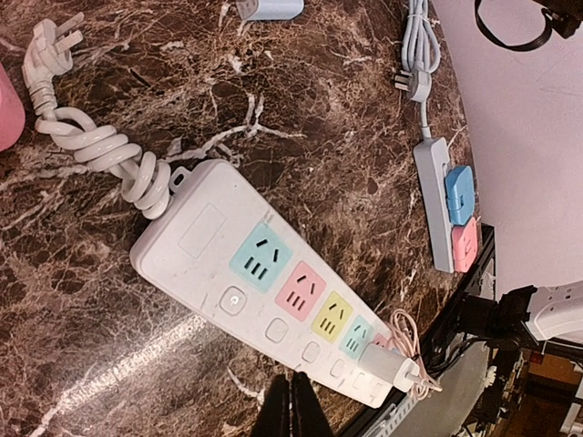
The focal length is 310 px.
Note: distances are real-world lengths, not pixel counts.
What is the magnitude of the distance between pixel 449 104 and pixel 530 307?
12.16 inches

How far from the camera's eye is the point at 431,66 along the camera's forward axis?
0.31 meters

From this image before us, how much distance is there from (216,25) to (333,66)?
0.11 meters

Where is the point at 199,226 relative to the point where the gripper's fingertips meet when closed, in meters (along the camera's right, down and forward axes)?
(-0.047, -0.050, 0.070)

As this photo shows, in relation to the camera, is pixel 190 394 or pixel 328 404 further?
pixel 328 404

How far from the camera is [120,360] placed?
16.6 cm

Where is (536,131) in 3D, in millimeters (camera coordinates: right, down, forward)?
(436, -151, 401)

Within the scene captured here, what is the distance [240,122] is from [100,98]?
0.10 m

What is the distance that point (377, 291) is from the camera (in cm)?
31.2

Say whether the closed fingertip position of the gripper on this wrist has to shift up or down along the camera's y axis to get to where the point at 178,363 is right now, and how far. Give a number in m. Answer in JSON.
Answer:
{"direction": "down", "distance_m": 0.045}

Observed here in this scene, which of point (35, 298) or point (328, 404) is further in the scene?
point (328, 404)

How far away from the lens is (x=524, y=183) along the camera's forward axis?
461 mm

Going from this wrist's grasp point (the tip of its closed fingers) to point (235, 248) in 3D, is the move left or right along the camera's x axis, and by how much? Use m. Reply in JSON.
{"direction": "left", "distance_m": 0.030}

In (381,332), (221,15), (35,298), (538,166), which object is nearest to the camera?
(35,298)

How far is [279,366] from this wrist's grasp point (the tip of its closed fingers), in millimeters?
165

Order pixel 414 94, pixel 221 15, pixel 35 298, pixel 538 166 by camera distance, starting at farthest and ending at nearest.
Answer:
pixel 538 166 > pixel 414 94 > pixel 221 15 > pixel 35 298

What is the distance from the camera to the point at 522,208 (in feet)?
1.59

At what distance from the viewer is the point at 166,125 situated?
176mm

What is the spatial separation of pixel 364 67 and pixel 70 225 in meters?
0.28

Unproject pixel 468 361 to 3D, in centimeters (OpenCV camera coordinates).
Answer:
(40.2, 31.0, 54.9)

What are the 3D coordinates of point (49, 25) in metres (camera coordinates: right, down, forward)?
(-0.123, -0.102, 0.110)

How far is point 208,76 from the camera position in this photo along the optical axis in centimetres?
18.8

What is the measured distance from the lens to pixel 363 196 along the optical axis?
0.28 m

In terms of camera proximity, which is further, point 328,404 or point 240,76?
point 328,404

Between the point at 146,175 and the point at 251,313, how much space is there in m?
0.10

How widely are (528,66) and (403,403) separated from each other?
0.57 metres

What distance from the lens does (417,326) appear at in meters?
0.38
